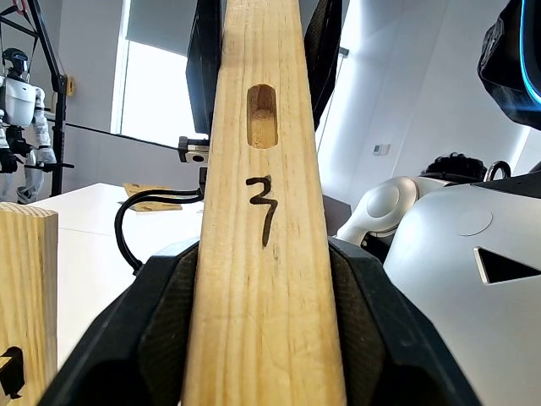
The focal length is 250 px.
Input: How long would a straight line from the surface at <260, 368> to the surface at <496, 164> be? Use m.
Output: My estimate is 0.23 m.
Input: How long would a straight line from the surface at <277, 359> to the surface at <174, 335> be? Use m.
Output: My estimate is 0.03 m.
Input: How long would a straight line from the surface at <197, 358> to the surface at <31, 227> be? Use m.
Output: My estimate is 0.17 m.
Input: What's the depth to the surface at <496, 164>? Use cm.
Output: About 19 cm from the camera.
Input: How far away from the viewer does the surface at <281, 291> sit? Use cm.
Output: That's 7 cm.
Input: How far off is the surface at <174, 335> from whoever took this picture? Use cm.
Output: Its depth is about 6 cm.
